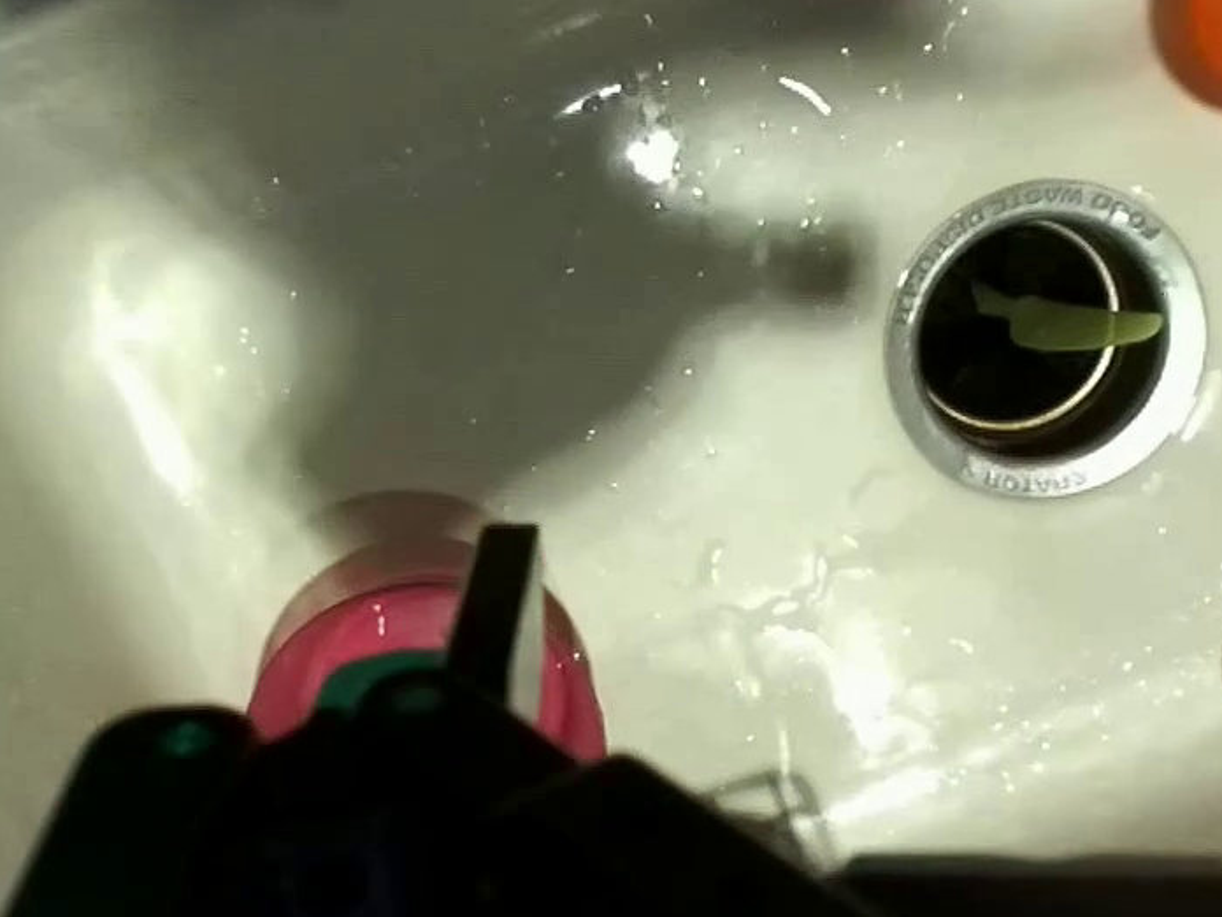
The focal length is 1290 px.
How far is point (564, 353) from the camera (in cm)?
44.9
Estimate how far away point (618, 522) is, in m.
0.464
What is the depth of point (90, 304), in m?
0.433
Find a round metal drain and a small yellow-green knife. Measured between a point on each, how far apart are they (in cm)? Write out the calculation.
Round metal drain: pixel (922, 422), depth ≈ 46.1 cm
Small yellow-green knife: pixel (1068, 324), depth ≈ 45.6 cm
Gap across the image ≈ 6.1 cm
Depth gap = 46.1 − 45.6 = 0.5 cm
Total distance = √(gap across the image² + depth gap²) = √(6.1² + 0.5²) = 6.1 cm
